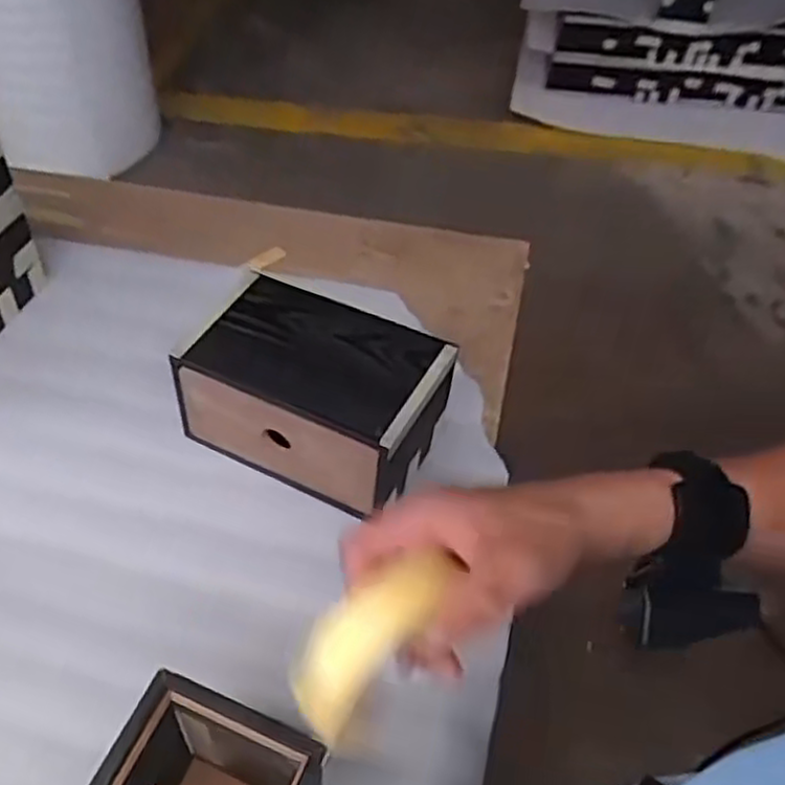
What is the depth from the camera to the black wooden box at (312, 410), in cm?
68.9
